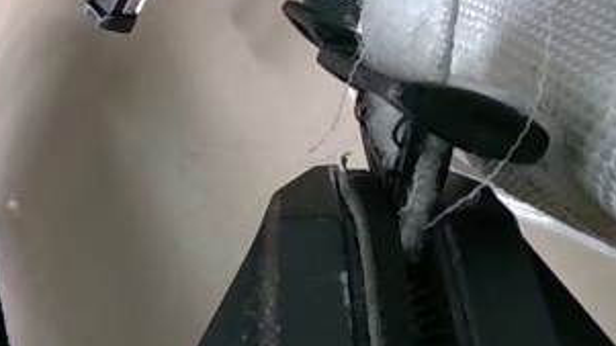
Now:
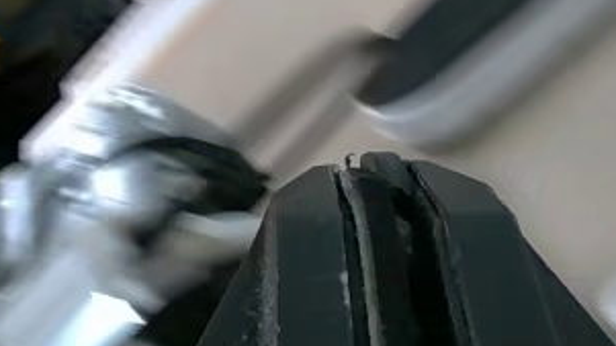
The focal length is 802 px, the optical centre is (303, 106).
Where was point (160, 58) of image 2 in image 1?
out of view
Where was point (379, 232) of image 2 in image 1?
on the gripper
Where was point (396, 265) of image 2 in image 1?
on the gripper
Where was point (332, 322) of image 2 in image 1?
on the gripper
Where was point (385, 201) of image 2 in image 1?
on the gripper
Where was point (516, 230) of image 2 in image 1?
on the gripper
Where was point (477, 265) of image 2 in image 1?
on the gripper
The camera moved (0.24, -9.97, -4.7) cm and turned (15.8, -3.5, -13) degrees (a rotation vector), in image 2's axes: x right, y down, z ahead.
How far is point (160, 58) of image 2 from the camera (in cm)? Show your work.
In image 1: out of view, so can't triangulate
Depth by eye ≈ 68.5 cm
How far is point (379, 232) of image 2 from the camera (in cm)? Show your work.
In image 1: it moves with the camera, so can't triangulate
Depth by eye ≈ 7.4 cm
